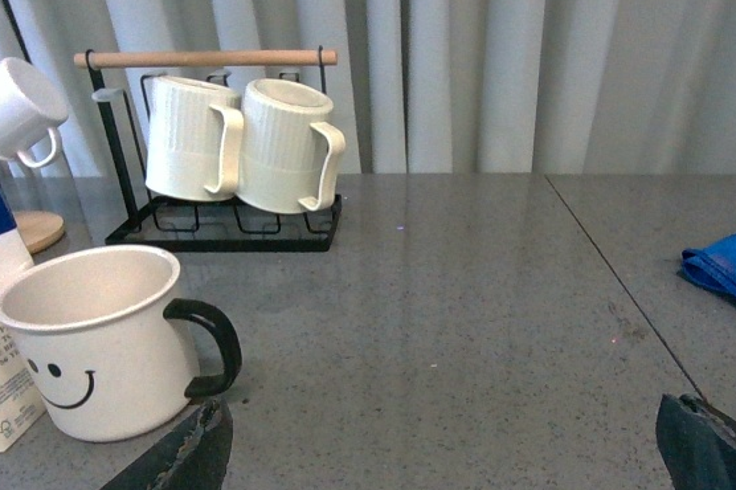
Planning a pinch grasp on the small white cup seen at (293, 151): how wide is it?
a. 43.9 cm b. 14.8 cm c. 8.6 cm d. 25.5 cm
c
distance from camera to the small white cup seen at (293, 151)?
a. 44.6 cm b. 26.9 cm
a
